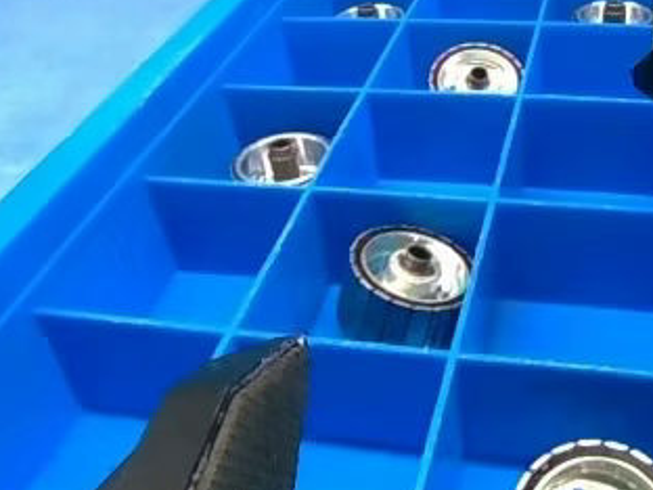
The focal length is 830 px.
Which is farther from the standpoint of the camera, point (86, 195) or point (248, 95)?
point (248, 95)

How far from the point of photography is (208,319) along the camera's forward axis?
0.772 feet

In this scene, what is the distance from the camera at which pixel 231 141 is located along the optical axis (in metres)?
0.278

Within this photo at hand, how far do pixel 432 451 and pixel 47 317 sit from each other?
96 mm

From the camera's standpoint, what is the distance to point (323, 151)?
255 millimetres

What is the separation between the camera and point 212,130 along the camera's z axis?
0.881 feet

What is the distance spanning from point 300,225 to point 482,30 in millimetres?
122

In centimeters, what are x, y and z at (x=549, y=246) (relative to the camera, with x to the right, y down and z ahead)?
(5.9, 0.0, 20.9)

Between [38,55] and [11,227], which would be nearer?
[11,227]

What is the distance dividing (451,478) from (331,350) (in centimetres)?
3.7

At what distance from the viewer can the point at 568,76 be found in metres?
0.287

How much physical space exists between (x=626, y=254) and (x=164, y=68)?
0.146 m

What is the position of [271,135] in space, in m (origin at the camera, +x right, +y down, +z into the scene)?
(-0.017, -0.036, 0.277)

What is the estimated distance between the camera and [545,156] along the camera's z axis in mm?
251

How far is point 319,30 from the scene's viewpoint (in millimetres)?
310

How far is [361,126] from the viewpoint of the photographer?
25.6cm

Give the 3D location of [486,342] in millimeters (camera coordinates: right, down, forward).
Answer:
(41, 25, 205)

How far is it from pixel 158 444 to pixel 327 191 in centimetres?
14.8

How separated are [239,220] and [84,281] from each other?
4.4 centimetres

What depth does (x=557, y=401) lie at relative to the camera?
164 millimetres

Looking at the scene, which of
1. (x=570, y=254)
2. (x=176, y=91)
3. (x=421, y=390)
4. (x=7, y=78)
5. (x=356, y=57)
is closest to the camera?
(x=421, y=390)

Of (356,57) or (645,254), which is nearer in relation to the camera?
(645,254)

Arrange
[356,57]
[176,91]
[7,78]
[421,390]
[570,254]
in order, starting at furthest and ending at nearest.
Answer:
[7,78] > [356,57] > [176,91] > [570,254] > [421,390]
